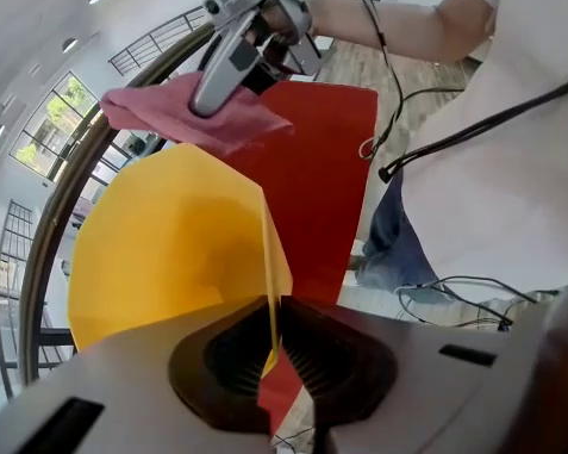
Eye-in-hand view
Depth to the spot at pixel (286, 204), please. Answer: Depth: 42.8 centimetres.
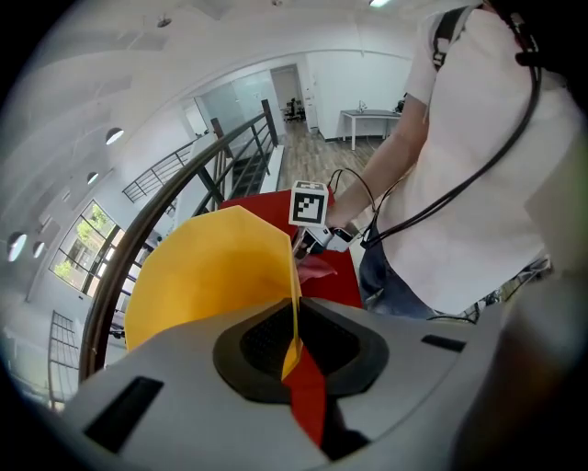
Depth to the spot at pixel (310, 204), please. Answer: Depth: 23.5 centimetres.
